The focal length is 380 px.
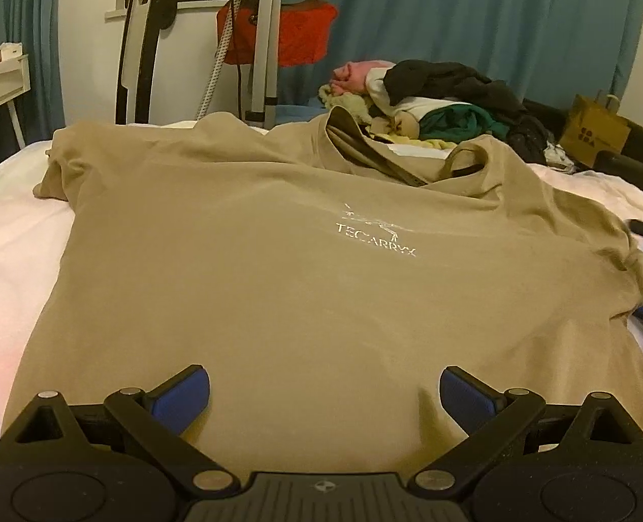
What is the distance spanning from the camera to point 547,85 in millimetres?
1378

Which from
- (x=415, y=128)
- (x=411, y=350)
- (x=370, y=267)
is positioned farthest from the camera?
(x=415, y=128)

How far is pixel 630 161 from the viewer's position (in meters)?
0.866

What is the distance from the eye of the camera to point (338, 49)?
49.90 inches

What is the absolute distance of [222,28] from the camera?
0.922 meters

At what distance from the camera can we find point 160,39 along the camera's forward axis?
47.34 inches

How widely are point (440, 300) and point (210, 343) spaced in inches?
4.97

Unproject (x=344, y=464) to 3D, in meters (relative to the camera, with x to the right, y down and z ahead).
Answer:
(0.009, 0.079, 0.132)

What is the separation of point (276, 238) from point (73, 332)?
131 mm

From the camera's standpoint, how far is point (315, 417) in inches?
5.77

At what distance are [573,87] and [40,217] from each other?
199.5 cm

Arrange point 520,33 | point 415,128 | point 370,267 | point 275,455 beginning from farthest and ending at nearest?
point 520,33
point 415,128
point 370,267
point 275,455

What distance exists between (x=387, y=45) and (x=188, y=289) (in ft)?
4.627

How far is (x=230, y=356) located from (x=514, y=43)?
1701mm

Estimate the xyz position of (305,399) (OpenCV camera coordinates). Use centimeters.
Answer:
(-0.7, 5.8, 15.2)

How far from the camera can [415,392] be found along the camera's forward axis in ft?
0.525

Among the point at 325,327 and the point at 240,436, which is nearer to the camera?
the point at 240,436

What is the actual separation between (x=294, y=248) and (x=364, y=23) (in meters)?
1.341

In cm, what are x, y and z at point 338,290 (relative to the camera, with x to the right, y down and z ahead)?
(0.9, 1.6, 20.4)

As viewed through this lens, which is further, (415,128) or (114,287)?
(415,128)

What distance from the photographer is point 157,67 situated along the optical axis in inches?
49.74

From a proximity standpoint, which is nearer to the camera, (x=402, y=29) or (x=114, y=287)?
(x=114, y=287)

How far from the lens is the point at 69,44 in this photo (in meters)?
1.137
